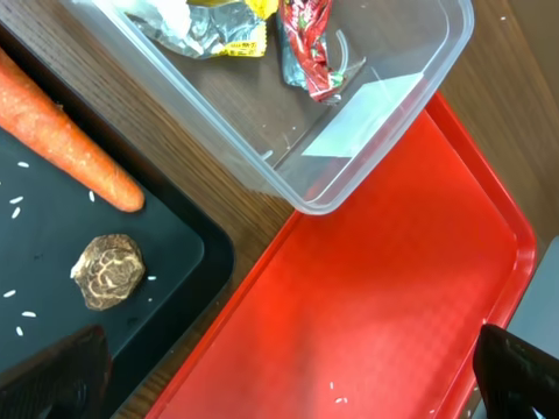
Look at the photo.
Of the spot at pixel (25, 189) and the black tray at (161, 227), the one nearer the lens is the spot at pixel (25, 189).
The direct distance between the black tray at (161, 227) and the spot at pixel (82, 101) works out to 9.4 cm.
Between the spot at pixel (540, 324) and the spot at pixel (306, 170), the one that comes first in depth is the spot at pixel (306, 170).
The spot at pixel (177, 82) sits 17.0 cm from the camera.
